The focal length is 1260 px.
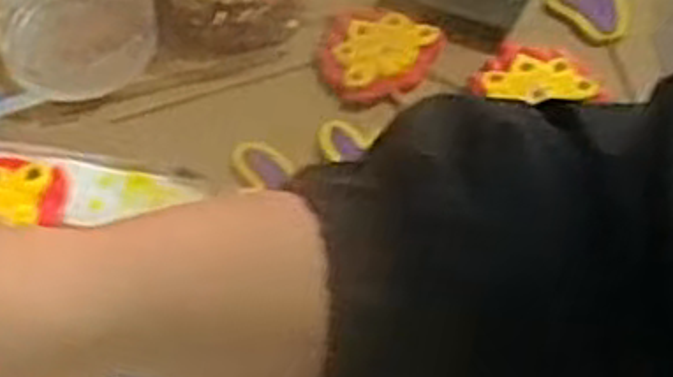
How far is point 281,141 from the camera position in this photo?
0.81 metres

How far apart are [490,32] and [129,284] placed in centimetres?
51.5

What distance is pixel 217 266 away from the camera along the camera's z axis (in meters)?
0.38

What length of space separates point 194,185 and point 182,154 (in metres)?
0.23

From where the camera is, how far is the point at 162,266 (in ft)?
1.24

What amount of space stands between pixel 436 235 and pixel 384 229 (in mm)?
15

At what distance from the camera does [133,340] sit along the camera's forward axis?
1.229 ft

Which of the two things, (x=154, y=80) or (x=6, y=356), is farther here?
(x=154, y=80)

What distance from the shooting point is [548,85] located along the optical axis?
31.32 inches

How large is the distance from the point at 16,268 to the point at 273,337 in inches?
3.12

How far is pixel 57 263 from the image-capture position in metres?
0.37

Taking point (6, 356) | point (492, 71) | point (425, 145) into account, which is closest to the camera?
point (6, 356)

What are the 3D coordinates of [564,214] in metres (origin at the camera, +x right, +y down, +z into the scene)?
(0.068, 0.008, 0.381)

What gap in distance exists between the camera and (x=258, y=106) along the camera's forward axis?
826 millimetres

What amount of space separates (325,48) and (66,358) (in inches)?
19.29

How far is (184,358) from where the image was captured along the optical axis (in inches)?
15.01

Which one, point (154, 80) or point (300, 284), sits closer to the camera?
point (300, 284)

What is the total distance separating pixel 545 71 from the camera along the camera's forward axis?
2.636ft

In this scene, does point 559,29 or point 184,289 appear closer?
point 184,289

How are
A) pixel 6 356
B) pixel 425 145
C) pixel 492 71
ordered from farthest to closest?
pixel 492 71
pixel 425 145
pixel 6 356

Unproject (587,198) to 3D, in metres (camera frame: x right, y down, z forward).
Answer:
(0.075, 0.003, 0.383)

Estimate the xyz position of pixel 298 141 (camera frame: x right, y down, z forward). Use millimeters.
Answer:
(-24, -30, 807)
